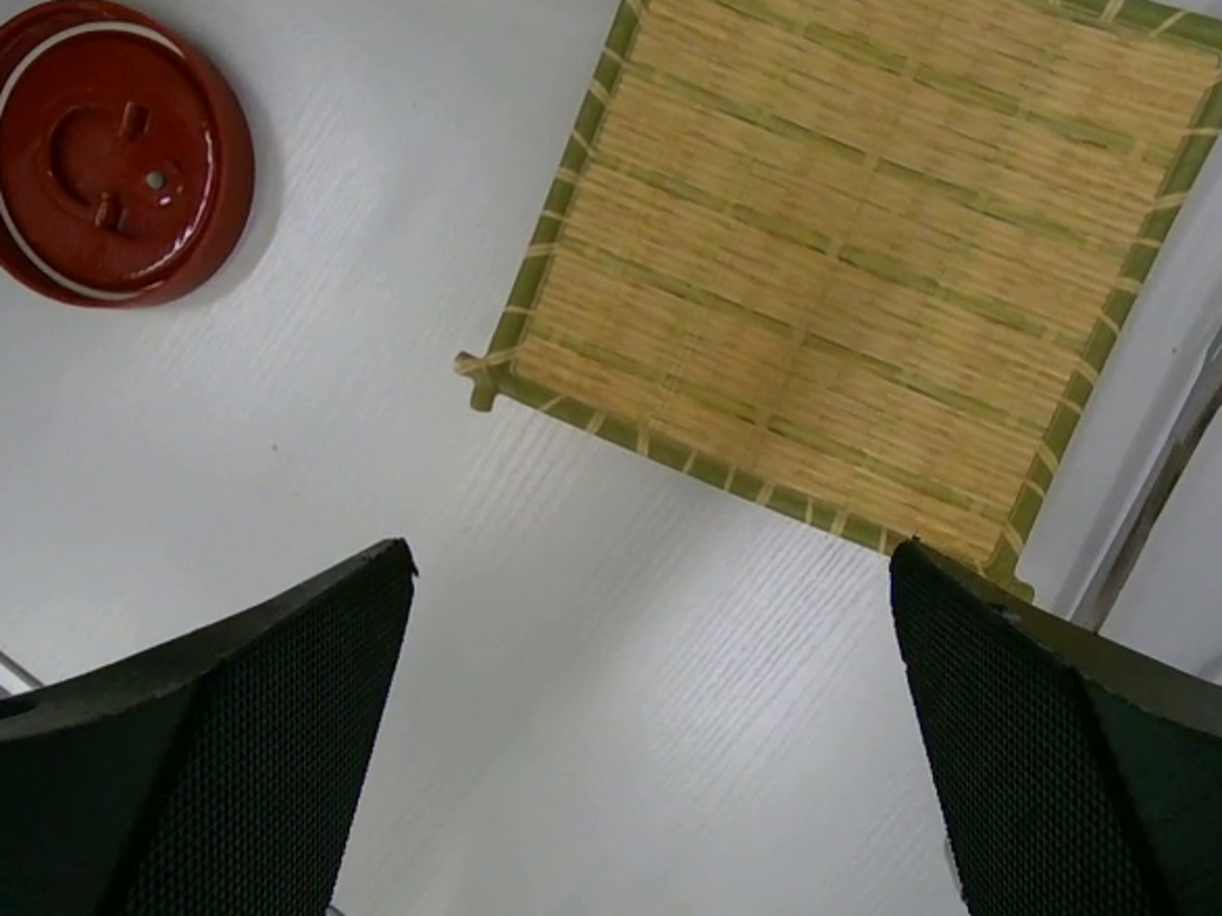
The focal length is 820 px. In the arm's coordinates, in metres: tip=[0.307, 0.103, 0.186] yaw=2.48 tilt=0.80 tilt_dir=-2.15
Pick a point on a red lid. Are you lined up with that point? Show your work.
Red lid: at (115, 148)
Spot straight below the gripper: (688, 468)
Gap right in the picture ~ -0.234 m
Gap up in the picture ~ 0.125 m
Picture right, in the arm's axes = (cos(yaw), sin(yaw)) = (cos(2.48), sin(2.48)) = (-0.789, 0.614)
Picture up, in the arm's axes = (-sin(yaw), cos(yaw)) = (-0.614, -0.789)
Move = gap right * picture right + gap up * picture up = -0.234 * (-0.789, 0.614) + 0.125 * (-0.614, -0.789) = (0.108, -0.242) m
New position = tip + move = (0.307, 0.103) + (0.108, -0.242) = (0.415, -0.139) m
Length of the move = sqrt(0.108**2 + (-0.242)**2) = 0.265 m
Lined up (within 0.02 m)? 0.265 >= 0.02, so no
